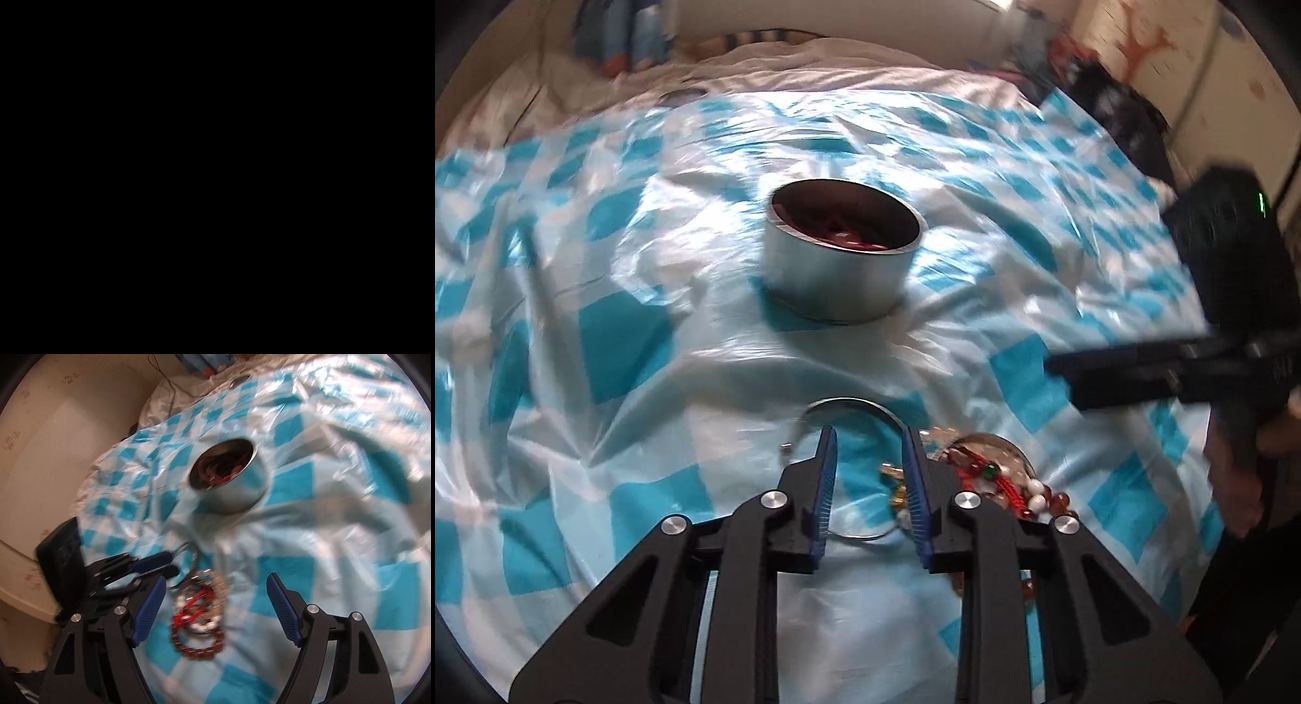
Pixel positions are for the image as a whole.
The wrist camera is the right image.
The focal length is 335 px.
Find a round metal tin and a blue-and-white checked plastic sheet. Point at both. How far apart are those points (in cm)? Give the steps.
Round metal tin: at (844, 260), depth ≈ 15.8 cm
Blue-and-white checked plastic sheet: at (615, 335), depth ≈ 14.0 cm
Difference across the image ≈ 12.8 cm
Depth difference = 15.8 - 14.0 = 1.8 cm
Distance = √(difference across the image² + depth difference²) = √(12.8² + 1.8²) = 12.9 cm
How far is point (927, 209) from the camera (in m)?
0.27
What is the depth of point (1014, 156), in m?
0.46
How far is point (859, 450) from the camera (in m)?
0.15
